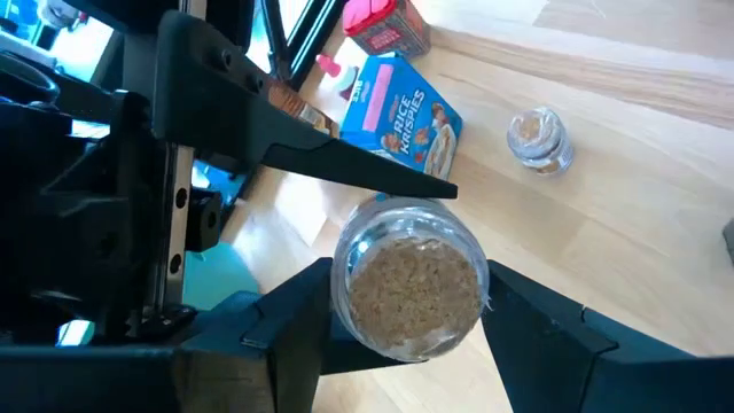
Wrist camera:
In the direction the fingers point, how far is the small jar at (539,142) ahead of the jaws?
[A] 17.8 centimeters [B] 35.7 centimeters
A
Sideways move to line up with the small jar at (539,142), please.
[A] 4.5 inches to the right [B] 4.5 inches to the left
A
